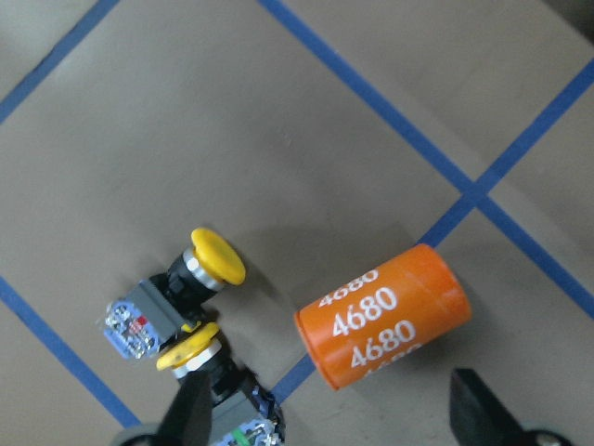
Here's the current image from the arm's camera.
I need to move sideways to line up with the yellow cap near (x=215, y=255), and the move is 5.6 centimeters left.
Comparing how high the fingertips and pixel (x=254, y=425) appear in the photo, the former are higher.
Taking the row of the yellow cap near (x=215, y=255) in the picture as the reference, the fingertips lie below it.
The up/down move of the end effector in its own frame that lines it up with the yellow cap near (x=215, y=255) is 3.5 centimeters up.
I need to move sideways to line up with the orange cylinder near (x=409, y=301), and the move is 4.1 centimeters right.
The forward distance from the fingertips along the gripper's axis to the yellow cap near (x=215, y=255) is 6.6 centimeters.
